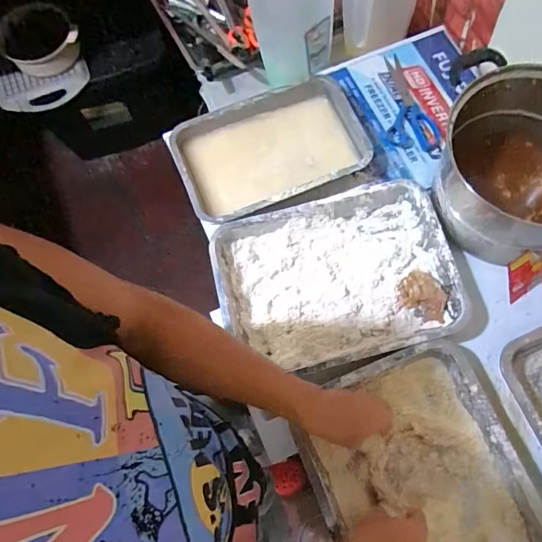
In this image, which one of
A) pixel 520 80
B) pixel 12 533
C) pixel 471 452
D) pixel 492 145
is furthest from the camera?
pixel 492 145

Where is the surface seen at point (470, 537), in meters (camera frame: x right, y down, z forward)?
(0.264, 0.353, 0.455)

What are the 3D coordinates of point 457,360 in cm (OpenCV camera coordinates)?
(26.7, 12.8, 52.6)

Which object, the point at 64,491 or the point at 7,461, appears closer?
the point at 7,461

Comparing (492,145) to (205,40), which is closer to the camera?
(492,145)

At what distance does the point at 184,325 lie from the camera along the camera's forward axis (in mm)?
438

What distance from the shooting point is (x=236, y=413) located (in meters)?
0.62

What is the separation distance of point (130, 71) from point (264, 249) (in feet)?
4.08

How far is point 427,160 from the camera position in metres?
0.70

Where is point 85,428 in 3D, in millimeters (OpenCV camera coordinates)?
(-109, 97, 252)

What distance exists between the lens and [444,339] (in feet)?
1.74

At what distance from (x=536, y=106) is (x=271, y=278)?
0.49 meters

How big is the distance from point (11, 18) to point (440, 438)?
66.62 inches

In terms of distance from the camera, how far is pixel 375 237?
2.165 ft

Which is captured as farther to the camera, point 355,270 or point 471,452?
point 355,270

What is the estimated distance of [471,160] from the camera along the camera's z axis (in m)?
0.69

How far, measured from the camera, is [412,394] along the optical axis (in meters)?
0.54

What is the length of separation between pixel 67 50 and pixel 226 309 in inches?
51.77

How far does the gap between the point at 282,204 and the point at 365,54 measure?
0.38 m

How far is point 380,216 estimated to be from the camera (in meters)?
0.67

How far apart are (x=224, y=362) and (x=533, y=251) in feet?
1.52

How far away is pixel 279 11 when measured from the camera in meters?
0.80

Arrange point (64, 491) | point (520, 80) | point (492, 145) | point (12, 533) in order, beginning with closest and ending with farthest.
1. point (12, 533)
2. point (64, 491)
3. point (520, 80)
4. point (492, 145)
